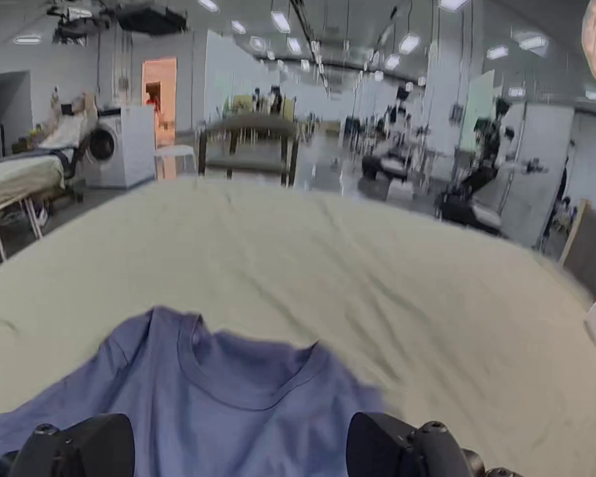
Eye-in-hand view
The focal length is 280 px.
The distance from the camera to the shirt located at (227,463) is 18.3 cm.
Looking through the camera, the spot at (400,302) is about 47.6 cm away.
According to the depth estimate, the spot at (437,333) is 41.6 cm from the camera.
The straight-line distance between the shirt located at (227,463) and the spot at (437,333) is 37.8 cm.
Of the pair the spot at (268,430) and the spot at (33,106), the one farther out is the spot at (33,106).
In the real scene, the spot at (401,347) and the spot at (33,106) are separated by 777.8 cm, point to point.
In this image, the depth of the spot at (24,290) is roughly 32.1 cm.
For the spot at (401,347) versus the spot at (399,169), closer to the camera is the spot at (401,347).
